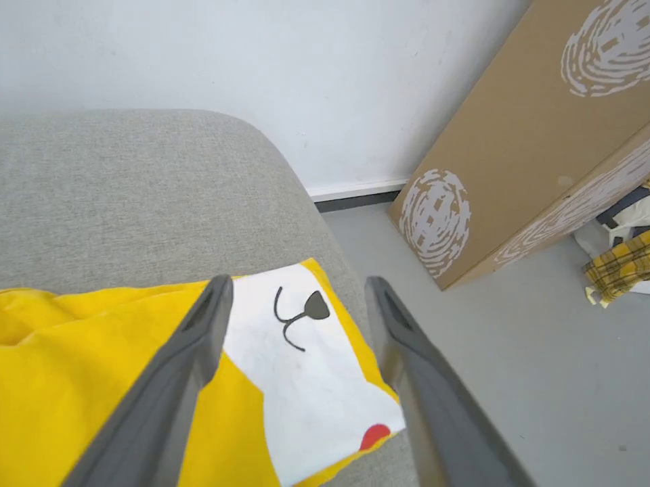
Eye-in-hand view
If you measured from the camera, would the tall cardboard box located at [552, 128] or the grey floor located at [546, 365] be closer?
tall cardboard box

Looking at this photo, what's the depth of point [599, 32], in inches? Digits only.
17

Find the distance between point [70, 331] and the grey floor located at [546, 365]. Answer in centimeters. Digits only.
83

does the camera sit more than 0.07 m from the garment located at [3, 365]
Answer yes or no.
yes

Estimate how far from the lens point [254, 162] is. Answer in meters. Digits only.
0.33

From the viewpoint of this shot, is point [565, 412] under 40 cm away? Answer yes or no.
no

